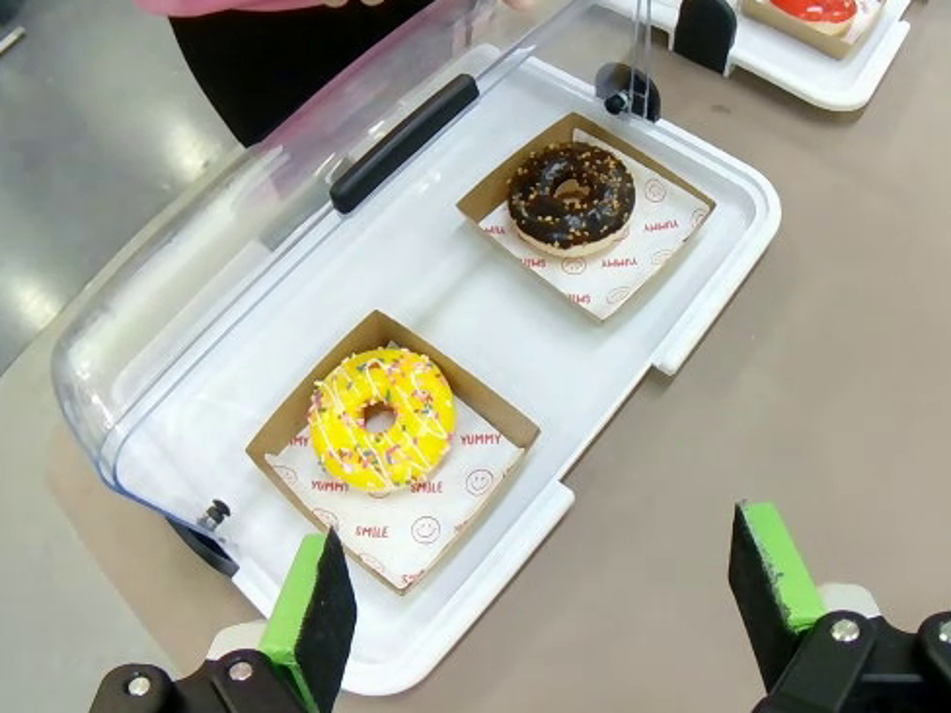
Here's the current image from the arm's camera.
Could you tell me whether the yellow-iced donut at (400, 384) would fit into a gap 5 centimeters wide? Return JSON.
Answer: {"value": false}
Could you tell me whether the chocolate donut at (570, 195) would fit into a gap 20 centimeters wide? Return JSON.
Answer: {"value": true}
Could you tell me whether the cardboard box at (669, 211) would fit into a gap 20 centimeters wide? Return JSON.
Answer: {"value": true}
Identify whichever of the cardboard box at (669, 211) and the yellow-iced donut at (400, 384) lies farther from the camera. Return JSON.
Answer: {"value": "cardboard box"}
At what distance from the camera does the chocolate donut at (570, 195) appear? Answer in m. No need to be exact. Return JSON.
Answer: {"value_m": 0.50}
